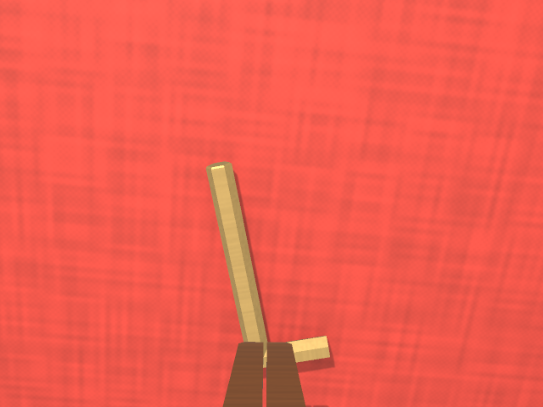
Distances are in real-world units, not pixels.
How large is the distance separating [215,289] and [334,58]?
0.077 meters

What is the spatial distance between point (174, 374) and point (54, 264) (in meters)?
0.052

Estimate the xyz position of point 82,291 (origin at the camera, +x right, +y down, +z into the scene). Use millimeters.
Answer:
(-58, 27, 149)

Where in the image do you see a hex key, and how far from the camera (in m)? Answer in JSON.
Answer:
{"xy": [244, 267], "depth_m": 0.140}

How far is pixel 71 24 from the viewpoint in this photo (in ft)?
0.416

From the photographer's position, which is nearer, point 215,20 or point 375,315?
point 215,20

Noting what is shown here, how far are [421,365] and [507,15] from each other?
0.355 ft

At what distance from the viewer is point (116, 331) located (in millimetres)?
153

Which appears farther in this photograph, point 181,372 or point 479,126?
point 181,372

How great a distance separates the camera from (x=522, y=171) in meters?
0.140

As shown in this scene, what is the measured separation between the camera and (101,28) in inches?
5.01

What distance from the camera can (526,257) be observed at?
0.148 m

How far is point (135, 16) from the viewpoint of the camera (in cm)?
12.6

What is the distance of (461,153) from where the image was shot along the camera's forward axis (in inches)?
5.45

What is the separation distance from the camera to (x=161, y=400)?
0.161m

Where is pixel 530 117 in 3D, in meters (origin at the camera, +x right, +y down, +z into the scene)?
(0.073, -0.024, 0.136)

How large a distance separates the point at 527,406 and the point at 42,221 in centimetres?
16.8
